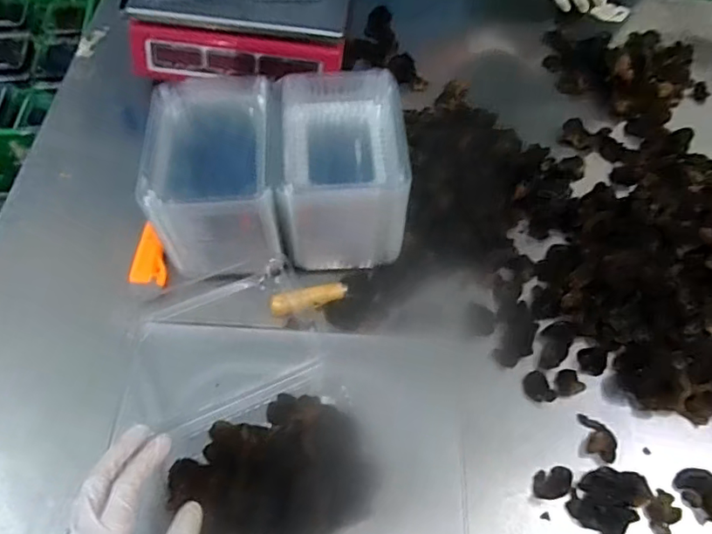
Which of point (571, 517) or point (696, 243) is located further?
point (696, 243)

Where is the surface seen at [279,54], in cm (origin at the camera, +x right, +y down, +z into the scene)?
(-10.8, -30.1, 76.6)

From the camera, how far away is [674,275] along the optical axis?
25.89 inches

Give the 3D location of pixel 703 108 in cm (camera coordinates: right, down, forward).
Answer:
(58.8, -26.8, 92.1)

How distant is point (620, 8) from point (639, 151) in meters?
0.381

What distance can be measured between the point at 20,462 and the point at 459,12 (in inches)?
39.77

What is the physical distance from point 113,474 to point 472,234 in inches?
18.40

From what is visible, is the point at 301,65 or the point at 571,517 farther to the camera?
the point at 301,65

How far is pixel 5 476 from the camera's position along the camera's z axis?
1.752 feet

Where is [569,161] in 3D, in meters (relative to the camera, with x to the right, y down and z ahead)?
(0.307, -0.152, 0.784)

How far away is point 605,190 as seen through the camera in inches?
29.18

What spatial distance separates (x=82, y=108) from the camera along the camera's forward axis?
2.494 ft

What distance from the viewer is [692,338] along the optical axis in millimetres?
641

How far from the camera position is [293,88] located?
616 mm

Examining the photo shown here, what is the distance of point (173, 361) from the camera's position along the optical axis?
49.5 cm

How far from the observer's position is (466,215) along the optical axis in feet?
2.209

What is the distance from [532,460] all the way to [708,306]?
0.996 feet

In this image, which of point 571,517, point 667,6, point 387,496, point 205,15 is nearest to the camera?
point 387,496

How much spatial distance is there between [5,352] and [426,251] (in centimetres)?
49.2

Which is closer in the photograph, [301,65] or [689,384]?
[689,384]

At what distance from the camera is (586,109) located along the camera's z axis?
899 millimetres

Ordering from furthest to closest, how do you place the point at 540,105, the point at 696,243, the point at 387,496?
1. the point at 540,105
2. the point at 696,243
3. the point at 387,496

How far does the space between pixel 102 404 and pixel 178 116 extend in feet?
1.057
